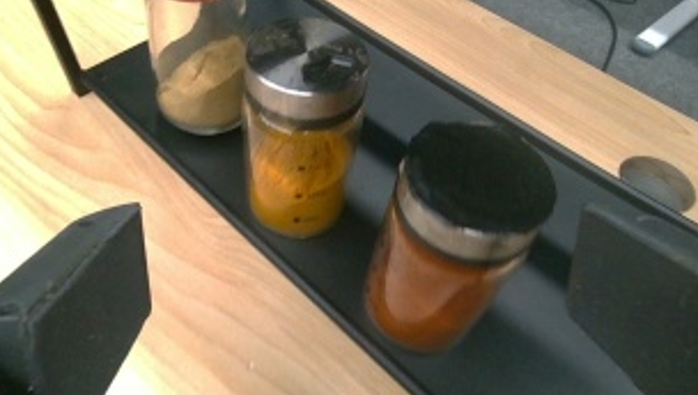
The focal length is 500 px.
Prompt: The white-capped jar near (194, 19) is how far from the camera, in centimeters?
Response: 27.7 cm

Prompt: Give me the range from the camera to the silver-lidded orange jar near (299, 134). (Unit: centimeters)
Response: 23.5 cm

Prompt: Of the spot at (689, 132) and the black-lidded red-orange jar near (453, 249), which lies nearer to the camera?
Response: The black-lidded red-orange jar near (453, 249)

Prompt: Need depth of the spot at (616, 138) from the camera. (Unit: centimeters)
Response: 39.8 cm

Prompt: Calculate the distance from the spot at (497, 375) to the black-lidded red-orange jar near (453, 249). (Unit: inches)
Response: 4.4 in

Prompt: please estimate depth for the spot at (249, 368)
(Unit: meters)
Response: 0.259 m

